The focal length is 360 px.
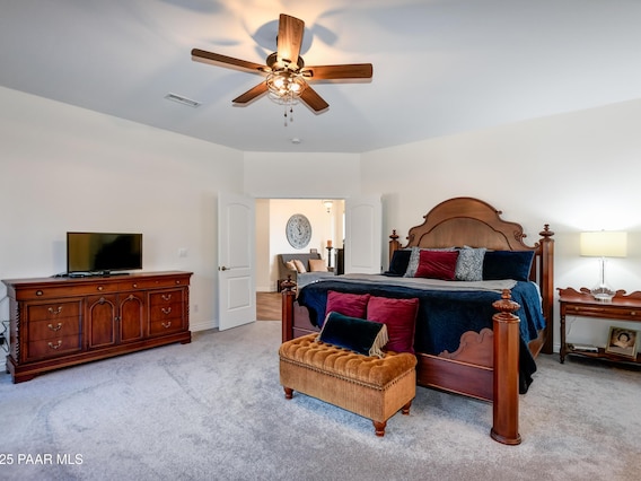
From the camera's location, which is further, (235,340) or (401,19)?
(235,340)

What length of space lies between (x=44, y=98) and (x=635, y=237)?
632cm

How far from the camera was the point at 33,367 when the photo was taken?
3386 millimetres

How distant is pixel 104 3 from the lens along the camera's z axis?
2295 millimetres

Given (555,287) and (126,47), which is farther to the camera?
(555,287)

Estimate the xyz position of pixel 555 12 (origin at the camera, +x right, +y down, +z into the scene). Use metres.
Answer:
(1.51, -1.46, 2.24)

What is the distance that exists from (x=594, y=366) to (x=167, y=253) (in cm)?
514

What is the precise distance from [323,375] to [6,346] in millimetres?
3316

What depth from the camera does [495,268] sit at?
12.9 feet

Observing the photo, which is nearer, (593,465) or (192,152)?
(593,465)

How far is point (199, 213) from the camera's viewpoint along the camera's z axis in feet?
17.4

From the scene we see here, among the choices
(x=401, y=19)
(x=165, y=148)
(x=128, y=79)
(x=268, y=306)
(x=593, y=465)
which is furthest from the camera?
(x=268, y=306)

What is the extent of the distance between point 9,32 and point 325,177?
3986mm

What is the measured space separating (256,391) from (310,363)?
0.74 metres

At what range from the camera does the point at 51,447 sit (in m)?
2.25

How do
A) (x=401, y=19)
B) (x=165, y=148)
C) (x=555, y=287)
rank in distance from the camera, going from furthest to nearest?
(x=165, y=148) > (x=555, y=287) > (x=401, y=19)

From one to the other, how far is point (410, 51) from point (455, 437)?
9.06 ft

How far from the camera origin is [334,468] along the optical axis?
6.54 ft

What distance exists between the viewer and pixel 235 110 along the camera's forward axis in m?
4.06

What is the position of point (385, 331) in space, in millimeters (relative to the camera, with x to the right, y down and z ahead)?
(482, 672, 2633)

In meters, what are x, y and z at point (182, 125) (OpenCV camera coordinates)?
(-1.76, -1.46, 4.65)

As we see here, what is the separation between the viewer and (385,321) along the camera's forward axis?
8.88 feet

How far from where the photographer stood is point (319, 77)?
2.52 metres
